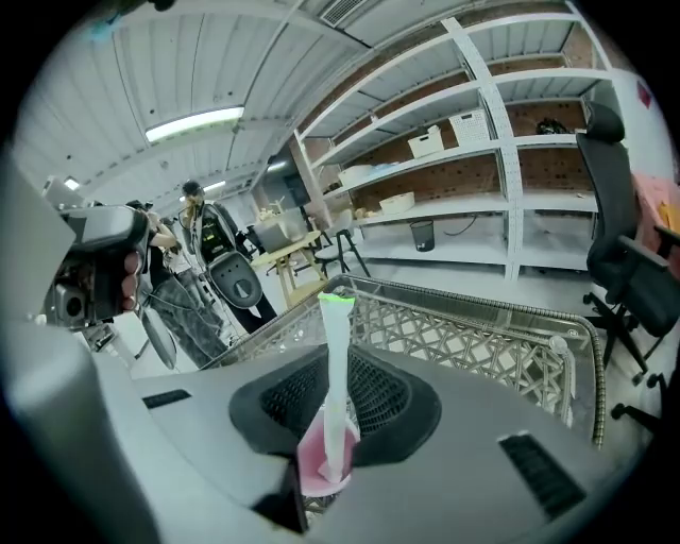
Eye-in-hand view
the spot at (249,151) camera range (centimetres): 294
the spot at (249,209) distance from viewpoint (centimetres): 459
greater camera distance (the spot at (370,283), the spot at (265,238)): spot at (265,238)
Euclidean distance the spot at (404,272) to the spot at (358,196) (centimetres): 141
